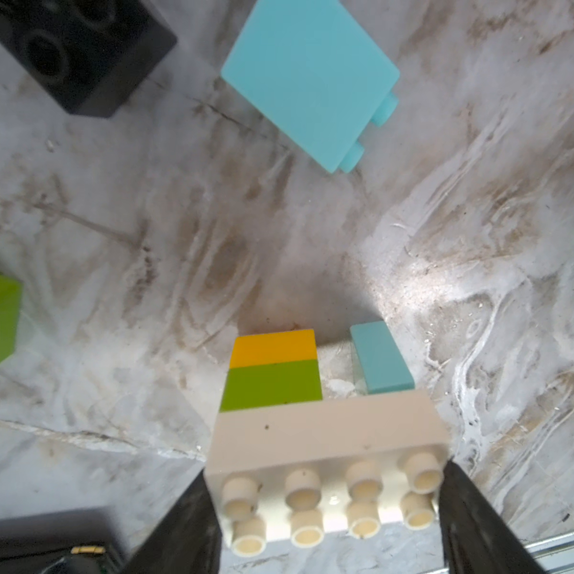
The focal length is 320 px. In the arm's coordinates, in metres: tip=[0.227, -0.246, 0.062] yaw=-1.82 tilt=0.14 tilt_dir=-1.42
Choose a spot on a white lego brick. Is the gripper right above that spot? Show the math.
White lego brick: at (325, 437)
Spot straight below the gripper: (331, 480)
Offset right in the picture ≈ -0.002 m
Offset up in the picture ≈ 0.018 m
Picture right, in the arm's axes = (cos(yaw), sin(yaw)) = (cos(-1.82), sin(-1.82)) = (-0.247, -0.969)
Picture up, in the arm's axes = (-sin(yaw), cos(yaw)) = (0.969, -0.247)
Move = offset right × picture right + offset up × picture up = -0.002 × (-0.247, -0.969) + 0.018 × (0.969, -0.247) = (0.018, -0.003) m
New position = tip + move = (0.227, -0.246) + (0.018, -0.003) = (0.245, -0.249) m
Distance to move = √(0.018² + (-0.003)²) = 0.018 m
Lined up (within 0.02 m)? 0.018 < 0.02, so yes
